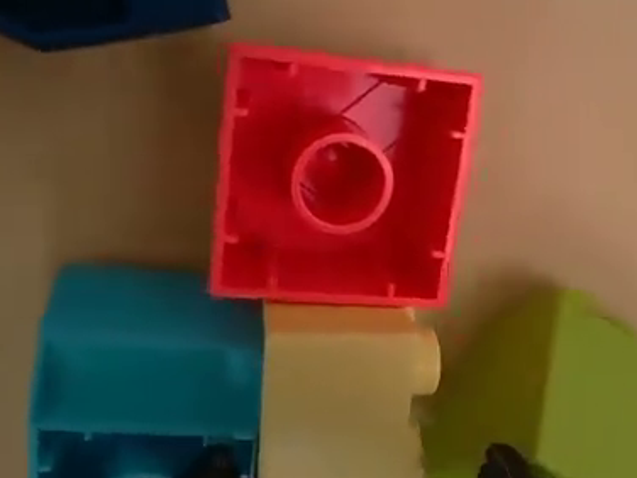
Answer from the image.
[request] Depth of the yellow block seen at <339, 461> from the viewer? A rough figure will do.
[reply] 9 cm.
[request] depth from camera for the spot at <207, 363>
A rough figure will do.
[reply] 9 cm.
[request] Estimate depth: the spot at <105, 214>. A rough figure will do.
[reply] 11 cm.
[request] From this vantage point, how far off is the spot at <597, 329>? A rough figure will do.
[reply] 11 cm.
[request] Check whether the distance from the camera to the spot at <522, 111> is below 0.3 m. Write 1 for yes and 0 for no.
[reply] 1
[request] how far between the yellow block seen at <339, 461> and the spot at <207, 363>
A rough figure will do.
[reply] 2 cm.
